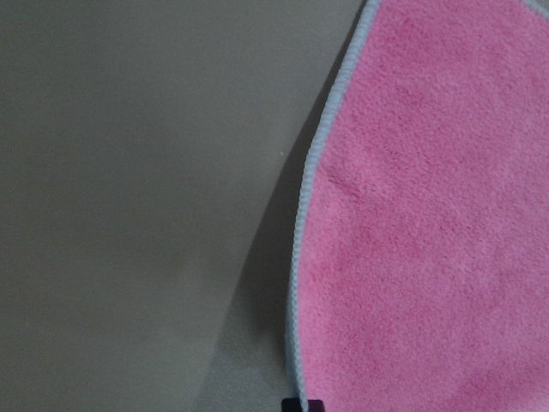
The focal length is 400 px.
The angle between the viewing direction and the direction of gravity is 14°.
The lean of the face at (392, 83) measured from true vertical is 89°.
